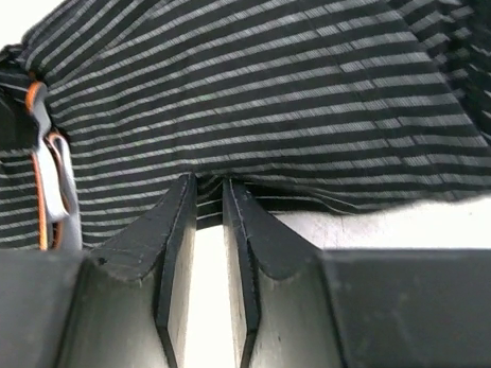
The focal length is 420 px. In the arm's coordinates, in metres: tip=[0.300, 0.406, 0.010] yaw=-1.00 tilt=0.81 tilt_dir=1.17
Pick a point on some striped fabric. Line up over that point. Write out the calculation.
Striped fabric: at (327, 39)
Spot straight below the gripper: (202, 178)
Offset right in the image ~ 0.041 m
Offset up in the image ~ 0.050 m
Image right, in the arm's axes = (cos(yaw), sin(yaw)) = (cos(-1.00), sin(-1.00)) = (0.540, -0.841)
Image up, in the arm's axes = (-sin(yaw), cos(yaw)) = (0.841, 0.540)
Move = offset right * image right + offset up * image up = 0.041 * (0.540, -0.841) + 0.050 * (0.841, 0.540) = (0.064, -0.007) m
New position = tip + move = (0.300, 0.406) + (0.064, -0.007) = (0.364, 0.399) m
Length of the move = sqrt(0.064**2 + (-0.007)**2) = 0.064 m
Lined up before the move (within 0.02 m)? 0.064 >= 0.02, so no
